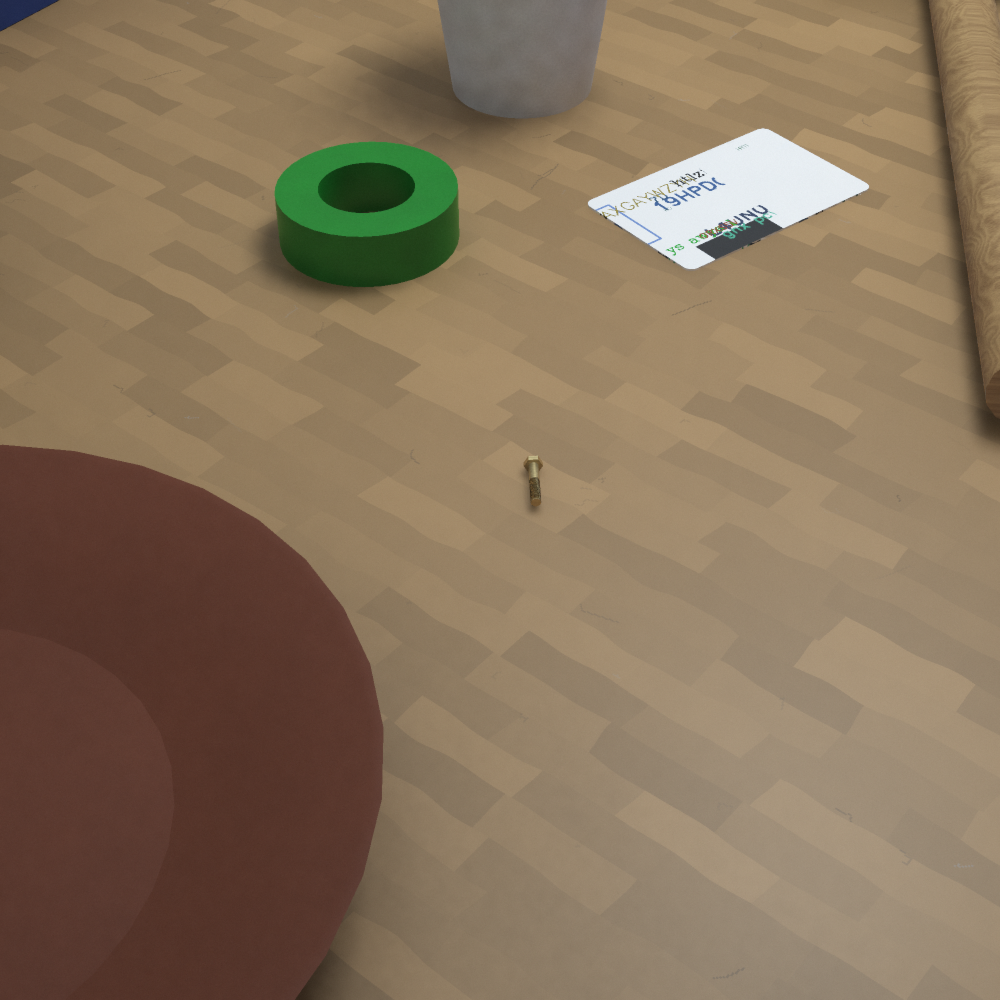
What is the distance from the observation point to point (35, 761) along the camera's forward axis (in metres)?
0.385

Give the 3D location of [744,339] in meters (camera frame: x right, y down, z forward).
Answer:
(0.076, -0.050, 0.515)

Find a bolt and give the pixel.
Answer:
[534,478]

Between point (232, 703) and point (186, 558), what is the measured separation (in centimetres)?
4.6

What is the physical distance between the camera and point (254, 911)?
0.341 metres

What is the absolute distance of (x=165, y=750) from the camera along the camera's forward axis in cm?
38.7

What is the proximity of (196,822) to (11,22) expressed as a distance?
43.0 centimetres

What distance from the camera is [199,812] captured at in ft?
1.217

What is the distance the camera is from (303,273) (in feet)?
1.784

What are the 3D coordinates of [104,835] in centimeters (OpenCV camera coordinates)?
(-8.8, 7.4, 36.9)

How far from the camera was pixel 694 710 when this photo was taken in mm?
401

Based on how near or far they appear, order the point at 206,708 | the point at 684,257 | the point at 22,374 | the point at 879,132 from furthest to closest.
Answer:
the point at 879,132, the point at 684,257, the point at 22,374, the point at 206,708

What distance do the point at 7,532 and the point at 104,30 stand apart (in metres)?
0.320

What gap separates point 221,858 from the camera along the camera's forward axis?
358mm

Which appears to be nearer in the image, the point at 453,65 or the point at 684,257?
the point at 684,257

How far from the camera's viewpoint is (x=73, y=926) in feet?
1.153

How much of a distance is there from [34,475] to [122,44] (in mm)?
293

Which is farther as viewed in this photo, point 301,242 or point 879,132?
point 879,132
